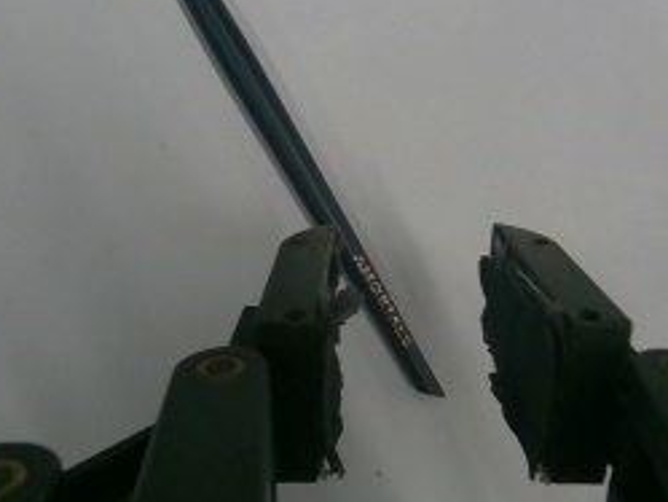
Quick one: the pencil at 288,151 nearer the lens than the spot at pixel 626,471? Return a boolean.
false

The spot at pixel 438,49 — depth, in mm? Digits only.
138

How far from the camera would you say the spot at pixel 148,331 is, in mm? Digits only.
132

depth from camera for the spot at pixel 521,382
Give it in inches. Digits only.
3.4

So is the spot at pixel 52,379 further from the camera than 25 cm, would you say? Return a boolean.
false

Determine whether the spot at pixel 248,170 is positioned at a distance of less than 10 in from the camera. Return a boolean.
true

